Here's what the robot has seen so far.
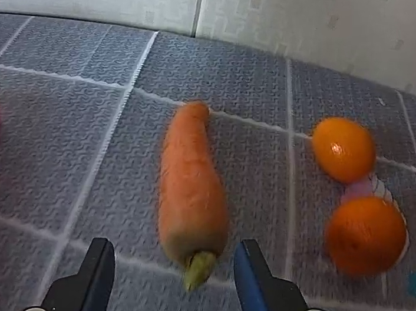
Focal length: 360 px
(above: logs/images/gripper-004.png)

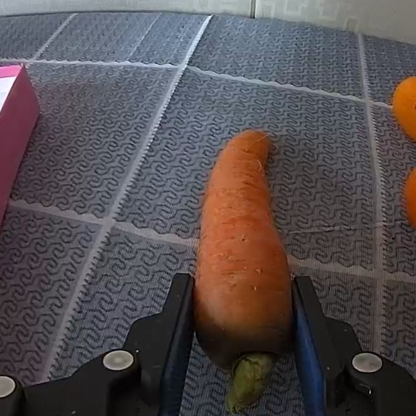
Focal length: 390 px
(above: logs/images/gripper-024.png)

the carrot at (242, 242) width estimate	2.7 cm
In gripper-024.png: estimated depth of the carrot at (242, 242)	11.4 cm
